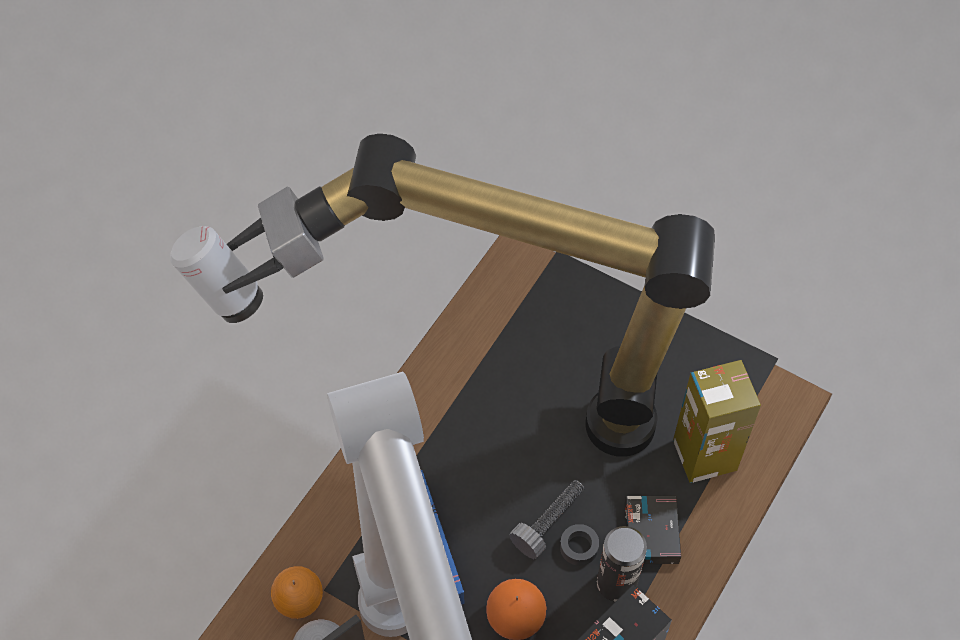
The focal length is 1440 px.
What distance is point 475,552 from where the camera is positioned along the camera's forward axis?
1910mm

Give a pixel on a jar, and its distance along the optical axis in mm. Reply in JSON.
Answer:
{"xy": [215, 273], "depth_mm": 1776}

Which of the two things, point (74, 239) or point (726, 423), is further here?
point (74, 239)

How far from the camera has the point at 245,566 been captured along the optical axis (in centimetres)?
285.9

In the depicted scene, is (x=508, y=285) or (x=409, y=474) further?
(x=508, y=285)

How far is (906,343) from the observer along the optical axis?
312.5cm

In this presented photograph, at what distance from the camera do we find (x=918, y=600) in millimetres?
2824

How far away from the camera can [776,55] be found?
3.549m

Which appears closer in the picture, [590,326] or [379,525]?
[379,525]

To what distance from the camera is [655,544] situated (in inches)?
74.34

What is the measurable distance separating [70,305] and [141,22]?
0.835 metres

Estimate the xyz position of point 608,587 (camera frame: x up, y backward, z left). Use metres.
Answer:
(-0.343, -1.839, -0.165)

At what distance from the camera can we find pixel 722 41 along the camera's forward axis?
11.719ft

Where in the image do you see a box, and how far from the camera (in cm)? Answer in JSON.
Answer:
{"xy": [715, 420], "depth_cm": 180.6}

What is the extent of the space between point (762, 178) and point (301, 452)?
125.1 centimetres

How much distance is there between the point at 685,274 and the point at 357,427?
50.7 centimetres

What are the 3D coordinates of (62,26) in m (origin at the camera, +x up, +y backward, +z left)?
(0.735, -3.595, 1.045)

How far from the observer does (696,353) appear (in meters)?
2.068

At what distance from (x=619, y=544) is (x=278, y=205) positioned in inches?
23.64
